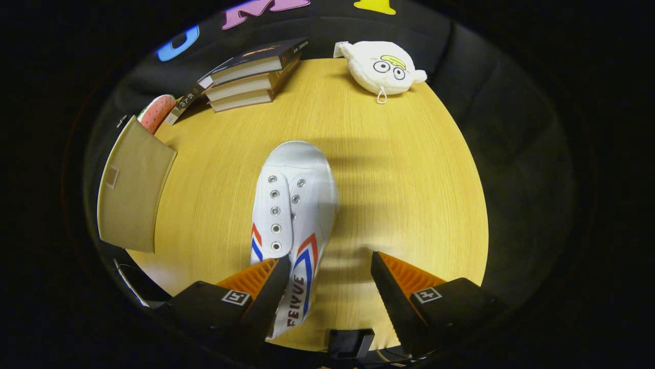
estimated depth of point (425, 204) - 18.3 centimetres
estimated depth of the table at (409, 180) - 19.7 centimetres
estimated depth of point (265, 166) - 17.7 centimetres
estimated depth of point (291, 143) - 18.8 centimetres
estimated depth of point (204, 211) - 20.7 centimetres
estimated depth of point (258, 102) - 28.8 centimetres
